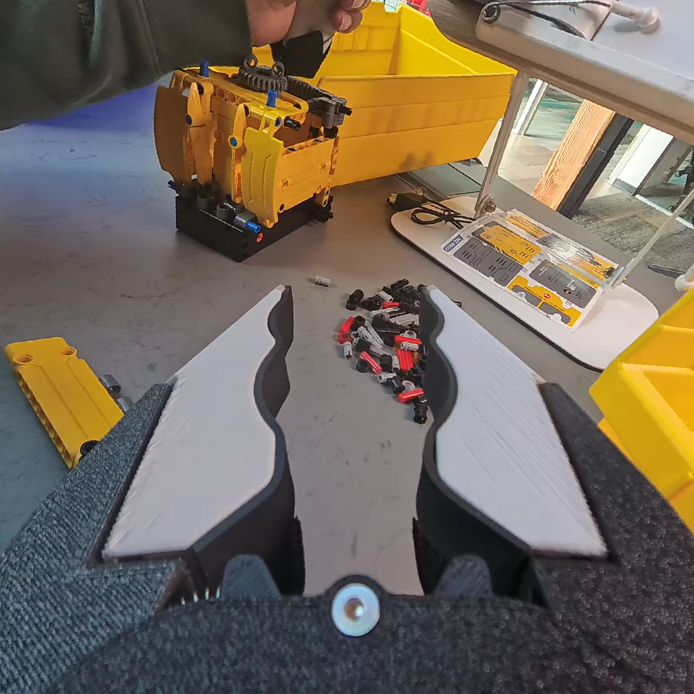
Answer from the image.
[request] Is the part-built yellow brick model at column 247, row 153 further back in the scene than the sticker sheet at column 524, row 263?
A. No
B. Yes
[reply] A
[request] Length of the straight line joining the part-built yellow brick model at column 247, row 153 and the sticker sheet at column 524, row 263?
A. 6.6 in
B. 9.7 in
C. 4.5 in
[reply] B
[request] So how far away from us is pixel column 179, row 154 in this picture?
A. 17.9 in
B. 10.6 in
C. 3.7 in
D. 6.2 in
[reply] B
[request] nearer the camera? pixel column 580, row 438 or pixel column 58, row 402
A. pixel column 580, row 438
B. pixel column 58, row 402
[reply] A
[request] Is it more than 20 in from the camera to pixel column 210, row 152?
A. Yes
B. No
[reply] B
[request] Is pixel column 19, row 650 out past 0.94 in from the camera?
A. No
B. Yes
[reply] B
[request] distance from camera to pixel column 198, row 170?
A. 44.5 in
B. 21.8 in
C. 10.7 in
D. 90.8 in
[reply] C
